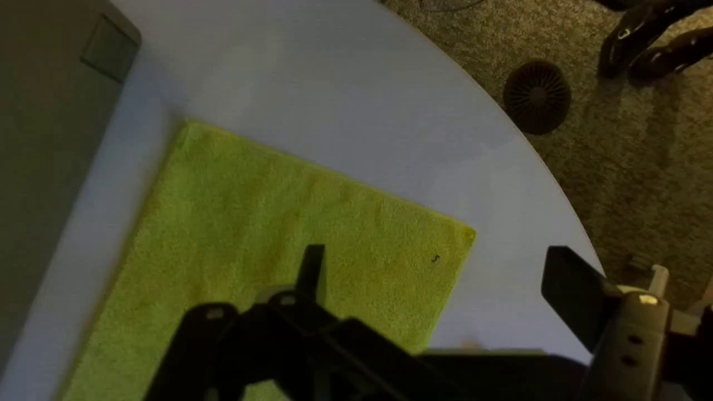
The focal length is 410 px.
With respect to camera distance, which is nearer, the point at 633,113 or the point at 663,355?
the point at 663,355

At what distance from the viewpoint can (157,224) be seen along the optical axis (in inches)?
15.08

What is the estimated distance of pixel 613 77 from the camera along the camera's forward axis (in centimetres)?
124.2

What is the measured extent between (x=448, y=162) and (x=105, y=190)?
331 mm

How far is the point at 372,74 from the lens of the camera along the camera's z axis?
40.4 centimetres

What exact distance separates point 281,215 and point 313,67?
0.148 m

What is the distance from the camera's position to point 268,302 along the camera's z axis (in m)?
0.115

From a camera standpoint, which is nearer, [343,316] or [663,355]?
[663,355]

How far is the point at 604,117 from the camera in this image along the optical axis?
124.8 cm

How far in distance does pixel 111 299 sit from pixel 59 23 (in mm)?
241

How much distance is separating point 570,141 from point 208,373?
1.352 metres

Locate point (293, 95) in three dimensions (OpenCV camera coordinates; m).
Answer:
(-0.063, -0.104, 0.395)

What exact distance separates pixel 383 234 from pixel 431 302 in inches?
3.58

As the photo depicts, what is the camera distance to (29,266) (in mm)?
346

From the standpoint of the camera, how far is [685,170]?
130.7 centimetres

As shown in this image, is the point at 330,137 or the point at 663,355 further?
the point at 330,137

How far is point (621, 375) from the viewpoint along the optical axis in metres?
0.079

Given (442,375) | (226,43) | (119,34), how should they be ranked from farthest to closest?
(226,43) → (119,34) → (442,375)

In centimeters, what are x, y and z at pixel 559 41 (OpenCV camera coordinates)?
(59.8, -47.9, 121.4)

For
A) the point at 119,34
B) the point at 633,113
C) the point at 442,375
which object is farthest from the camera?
the point at 633,113

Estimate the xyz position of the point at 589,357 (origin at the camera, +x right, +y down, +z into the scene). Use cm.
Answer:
(27.1, 18.2, 47.9)

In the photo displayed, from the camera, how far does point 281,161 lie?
397 mm

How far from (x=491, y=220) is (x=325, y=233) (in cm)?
17.9
